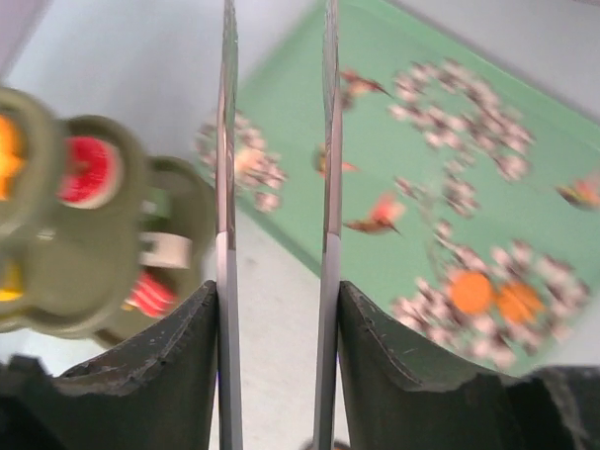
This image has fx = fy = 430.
Suppose the round orange pastry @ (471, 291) is slid to the right in the camera's view while the gripper stays still. Relative to the gripper, is the round orange pastry moving toward it or away from it?
(A) toward it
(B) away from it
B
In the unaltered camera image, is the round orange pastry to the right or left of the gripper?
(A) right
(B) left
A
